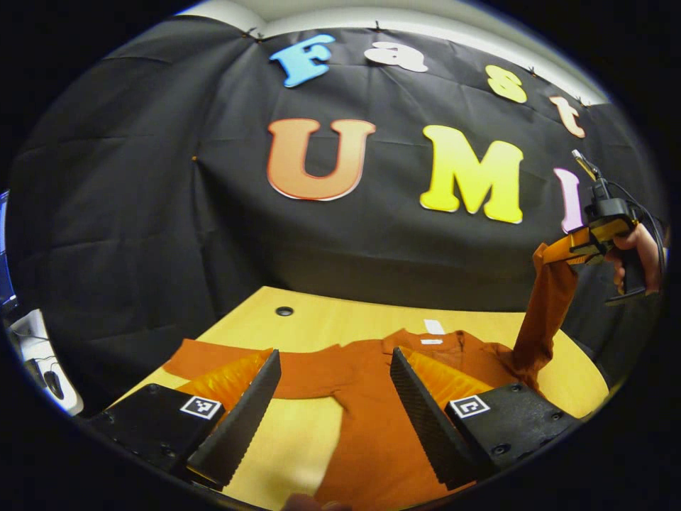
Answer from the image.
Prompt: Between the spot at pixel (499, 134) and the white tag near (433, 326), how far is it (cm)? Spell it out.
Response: sixty-seven centimetres

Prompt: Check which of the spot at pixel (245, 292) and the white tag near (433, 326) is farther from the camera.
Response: the spot at pixel (245, 292)

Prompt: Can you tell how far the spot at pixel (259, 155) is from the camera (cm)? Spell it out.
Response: sixty centimetres

